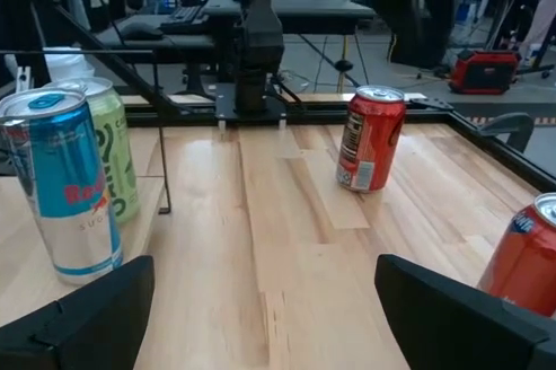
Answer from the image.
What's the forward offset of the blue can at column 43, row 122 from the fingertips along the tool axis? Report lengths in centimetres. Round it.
approximately 11 cm
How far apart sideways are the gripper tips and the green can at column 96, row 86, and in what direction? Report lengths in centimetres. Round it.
12 cm to the left
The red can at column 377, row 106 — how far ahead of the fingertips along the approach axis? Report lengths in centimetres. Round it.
approximately 33 cm
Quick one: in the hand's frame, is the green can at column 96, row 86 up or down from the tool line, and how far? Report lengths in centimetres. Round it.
4 cm up
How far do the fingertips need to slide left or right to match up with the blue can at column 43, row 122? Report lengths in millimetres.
120 mm to the left
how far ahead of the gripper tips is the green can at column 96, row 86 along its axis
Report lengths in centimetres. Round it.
approximately 20 cm
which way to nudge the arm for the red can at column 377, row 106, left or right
right
